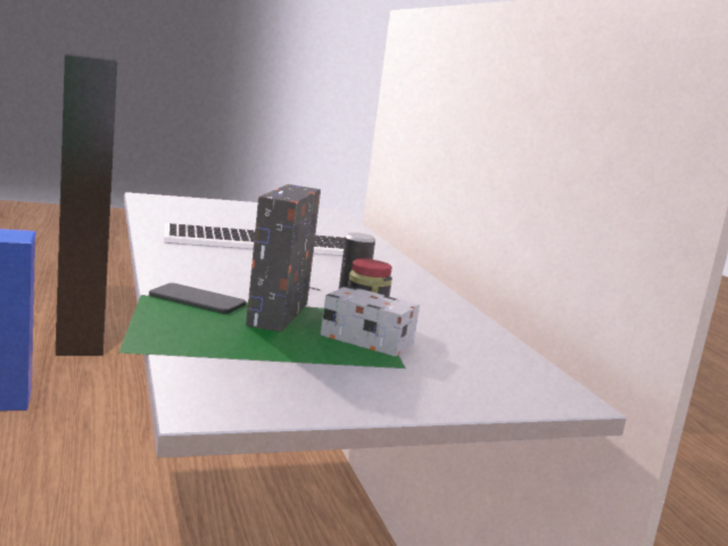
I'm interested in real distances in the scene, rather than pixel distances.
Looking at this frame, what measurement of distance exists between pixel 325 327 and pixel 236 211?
945 millimetres

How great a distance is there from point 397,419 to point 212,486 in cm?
136.4

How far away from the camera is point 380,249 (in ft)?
6.004

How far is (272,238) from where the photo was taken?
114.8cm

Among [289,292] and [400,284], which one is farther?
[400,284]

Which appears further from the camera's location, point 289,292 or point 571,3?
point 571,3

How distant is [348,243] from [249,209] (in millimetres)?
860

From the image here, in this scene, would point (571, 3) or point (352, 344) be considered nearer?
point (352, 344)

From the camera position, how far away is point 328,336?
1185 millimetres

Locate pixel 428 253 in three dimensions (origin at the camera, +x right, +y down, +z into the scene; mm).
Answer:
(158, -49, 1865)

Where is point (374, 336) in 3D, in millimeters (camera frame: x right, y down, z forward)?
(16, 95, 1150)

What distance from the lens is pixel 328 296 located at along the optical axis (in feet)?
3.846

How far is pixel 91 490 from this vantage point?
2059 mm

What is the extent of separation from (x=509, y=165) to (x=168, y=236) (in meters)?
0.723

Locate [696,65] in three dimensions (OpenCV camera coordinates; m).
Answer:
(0.459, -0.287, 1.032)

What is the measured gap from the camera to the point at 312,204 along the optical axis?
4.061 ft

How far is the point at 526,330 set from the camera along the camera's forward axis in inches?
56.03

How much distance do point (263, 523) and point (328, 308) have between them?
1.043 meters

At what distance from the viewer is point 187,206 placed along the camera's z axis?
2022mm

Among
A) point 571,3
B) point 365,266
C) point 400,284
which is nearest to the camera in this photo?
point 365,266

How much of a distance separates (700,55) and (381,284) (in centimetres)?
57.7

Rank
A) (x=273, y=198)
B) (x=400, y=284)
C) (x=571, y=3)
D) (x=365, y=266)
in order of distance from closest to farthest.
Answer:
(x=273, y=198)
(x=365, y=266)
(x=571, y=3)
(x=400, y=284)

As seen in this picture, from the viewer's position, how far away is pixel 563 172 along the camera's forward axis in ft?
4.353
